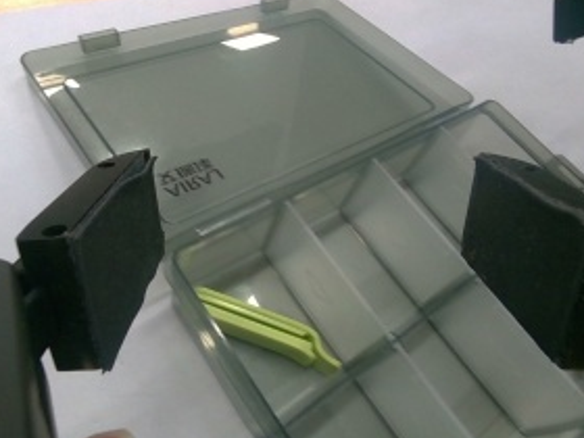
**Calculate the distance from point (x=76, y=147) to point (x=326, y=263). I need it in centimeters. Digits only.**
12.9

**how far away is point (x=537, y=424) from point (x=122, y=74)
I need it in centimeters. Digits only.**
25.1

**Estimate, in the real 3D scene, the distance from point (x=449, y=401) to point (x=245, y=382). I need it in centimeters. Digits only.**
10.2

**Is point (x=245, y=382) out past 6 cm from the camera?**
Yep.

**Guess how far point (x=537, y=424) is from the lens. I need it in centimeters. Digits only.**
18.1

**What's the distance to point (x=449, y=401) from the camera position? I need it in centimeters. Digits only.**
19.1

